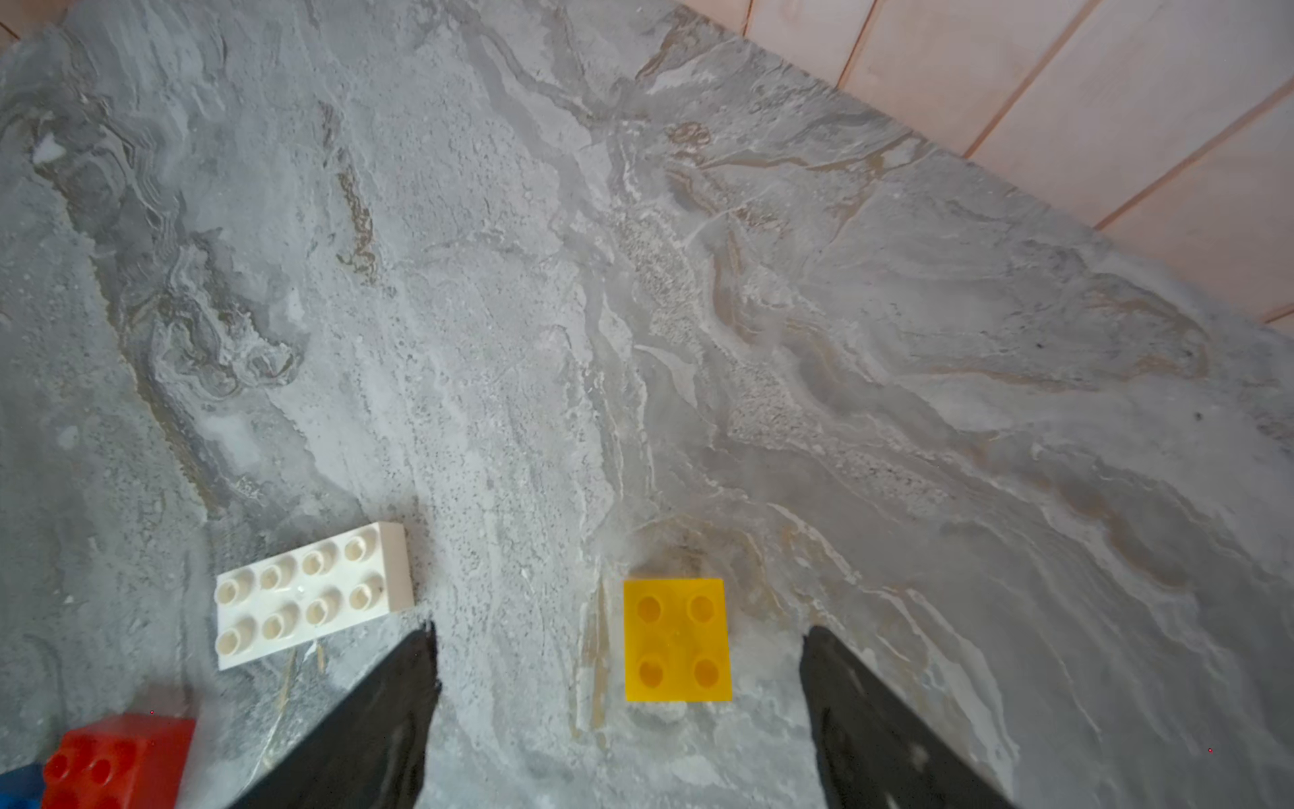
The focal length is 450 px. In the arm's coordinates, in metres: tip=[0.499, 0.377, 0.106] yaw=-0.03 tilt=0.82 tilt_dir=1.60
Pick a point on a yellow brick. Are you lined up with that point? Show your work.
Yellow brick: at (677, 638)
Spot straight below the gripper: (632, 633)
Error right in the picture ≈ 0.014 m
Error up in the picture ≈ -0.002 m
Picture right, in the arm's axes = (cos(yaw), sin(yaw)) = (cos(-0.03), sin(-0.03)) = (1.000, -0.030)
Picture up, in the arm's axes = (-sin(yaw), cos(yaw)) = (0.030, 1.000)
Move = error right × picture right + error up × picture up = 0.014 × (1.000, -0.030) + (-0.002) × (0.030, 1.000) = (0.014, -0.002) m
Target = tip + move = (0.499, 0.377) + (0.014, -0.002) = (0.513, 0.375) m
Distance to move = √(0.014² + (-0.002)²) = 0.014 m
Lined up (within 0.02 m)? 0.014 < 0.02, so yes
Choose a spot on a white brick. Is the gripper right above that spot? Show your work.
White brick: at (311, 596)
Spot straight below the gripper: (632, 633)
Error right in the picture ≈ -0.121 m
Error up in the picture ≈ 0.006 m
Picture right, in the arm's axes = (cos(yaw), sin(yaw)) = (cos(-0.03), sin(-0.03)) = (1.000, -0.030)
Picture up, in the arm's axes = (-sin(yaw), cos(yaw)) = (0.030, 1.000)
Move = error right × picture right + error up × picture up = -0.121 × (1.000, -0.030) + 0.006 × (0.030, 1.000) = (-0.121, 0.010) m
Target = tip + move = (0.499, 0.377) + (-0.121, 0.010) = (0.378, 0.387) m
Distance to move = √((-0.121)² + 0.010²) = 0.121 m
Lined up (within 0.02 m)? 0.121 ≥ 0.02, so no
